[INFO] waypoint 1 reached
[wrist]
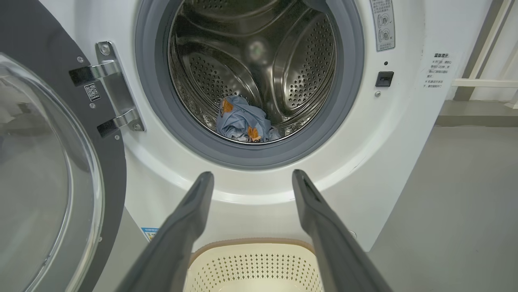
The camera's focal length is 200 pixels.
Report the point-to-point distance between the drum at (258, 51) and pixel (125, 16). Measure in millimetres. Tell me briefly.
371 millimetres
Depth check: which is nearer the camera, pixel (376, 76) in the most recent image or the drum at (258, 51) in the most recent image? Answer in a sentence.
Pretty sure it's pixel (376, 76) in the most recent image.
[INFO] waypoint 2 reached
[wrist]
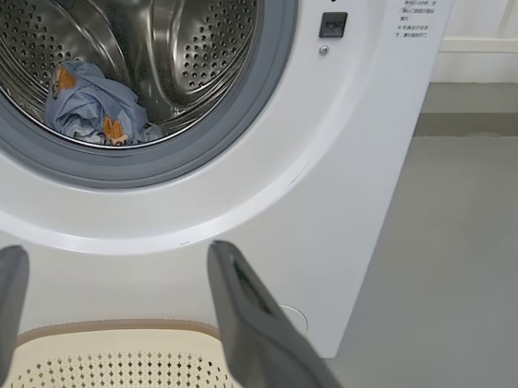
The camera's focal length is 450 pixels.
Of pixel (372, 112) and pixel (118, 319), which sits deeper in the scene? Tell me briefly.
Pixel (118, 319), by depth.
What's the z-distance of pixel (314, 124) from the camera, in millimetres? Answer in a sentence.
Its depth is about 455 millimetres.
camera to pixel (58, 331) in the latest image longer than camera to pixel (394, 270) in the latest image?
No
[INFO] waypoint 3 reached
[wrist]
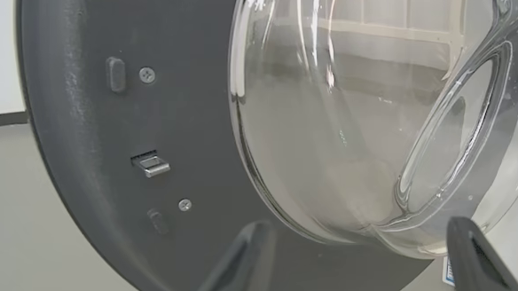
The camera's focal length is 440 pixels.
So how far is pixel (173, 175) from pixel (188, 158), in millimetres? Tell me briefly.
~11 millimetres
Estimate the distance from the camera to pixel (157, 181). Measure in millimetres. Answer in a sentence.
The camera is 237 millimetres from pixel (157, 181).
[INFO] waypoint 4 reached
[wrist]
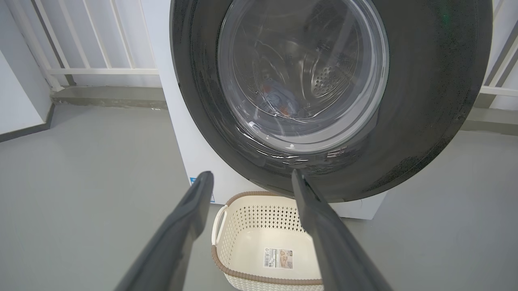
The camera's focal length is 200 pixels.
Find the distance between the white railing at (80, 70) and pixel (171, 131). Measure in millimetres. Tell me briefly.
Approximately 773 millimetres.
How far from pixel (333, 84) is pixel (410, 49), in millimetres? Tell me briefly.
About 142 millimetres apart.
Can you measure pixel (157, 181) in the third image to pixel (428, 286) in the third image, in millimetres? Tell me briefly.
About 610 millimetres, straight-line.
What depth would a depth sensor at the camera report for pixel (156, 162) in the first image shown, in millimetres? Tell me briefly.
Estimated at 355 millimetres.
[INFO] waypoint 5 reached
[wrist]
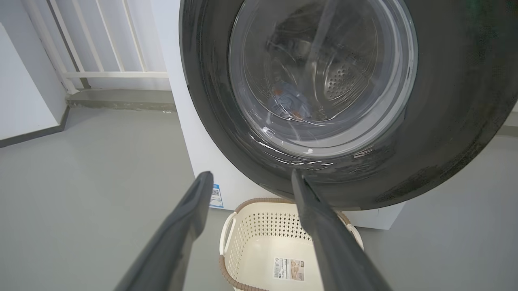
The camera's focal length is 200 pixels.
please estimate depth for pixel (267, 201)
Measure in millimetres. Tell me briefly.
Depth: 517 millimetres.
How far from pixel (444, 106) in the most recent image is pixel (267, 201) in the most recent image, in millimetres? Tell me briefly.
Roughly 408 millimetres in a straight line.
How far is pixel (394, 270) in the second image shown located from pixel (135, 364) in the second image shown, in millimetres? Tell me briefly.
Approximately 501 millimetres.
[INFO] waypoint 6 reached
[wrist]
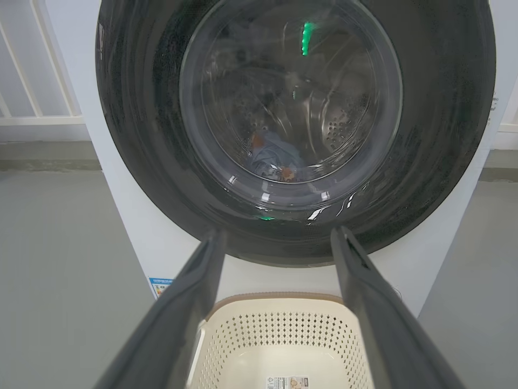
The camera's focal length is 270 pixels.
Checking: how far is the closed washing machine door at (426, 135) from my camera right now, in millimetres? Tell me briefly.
Roughly 298 millimetres.
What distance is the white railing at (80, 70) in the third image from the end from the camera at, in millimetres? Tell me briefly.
Approximately 1179 millimetres.
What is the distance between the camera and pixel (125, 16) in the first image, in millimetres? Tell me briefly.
Somewhere near 236 millimetres.
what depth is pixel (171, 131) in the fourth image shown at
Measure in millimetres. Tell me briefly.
Maybe 1033 millimetres.
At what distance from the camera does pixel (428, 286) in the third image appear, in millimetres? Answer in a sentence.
It's roughly 694 millimetres from the lens.
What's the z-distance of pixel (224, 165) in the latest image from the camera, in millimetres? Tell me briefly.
Maybe 416 millimetres.
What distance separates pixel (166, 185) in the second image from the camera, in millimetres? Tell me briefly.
462 millimetres, roughly.
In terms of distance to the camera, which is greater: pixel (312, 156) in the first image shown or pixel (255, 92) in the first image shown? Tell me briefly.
Pixel (255, 92) in the first image shown.
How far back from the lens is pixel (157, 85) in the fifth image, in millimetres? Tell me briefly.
Roughly 1260 millimetres from the viewpoint.
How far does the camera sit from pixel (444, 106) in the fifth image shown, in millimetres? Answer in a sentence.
The depth is 299 millimetres.
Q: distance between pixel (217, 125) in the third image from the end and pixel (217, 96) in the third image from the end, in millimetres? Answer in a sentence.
They're about 66 millimetres apart.
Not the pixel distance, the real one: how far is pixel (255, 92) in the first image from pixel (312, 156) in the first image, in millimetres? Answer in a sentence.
I'd say 342 millimetres.
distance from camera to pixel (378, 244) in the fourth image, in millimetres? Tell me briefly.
Looks like 539 millimetres.
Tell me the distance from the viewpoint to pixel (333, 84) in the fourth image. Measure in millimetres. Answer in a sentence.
Pixel (333, 84) in the fourth image sits about 414 millimetres away.
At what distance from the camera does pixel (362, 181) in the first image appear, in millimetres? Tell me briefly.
Roughly 355 millimetres.
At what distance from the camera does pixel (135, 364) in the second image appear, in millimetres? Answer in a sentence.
The camera is 521 millimetres from pixel (135, 364) in the second image.
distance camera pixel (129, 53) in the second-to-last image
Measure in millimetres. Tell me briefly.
Approximately 1101 millimetres.
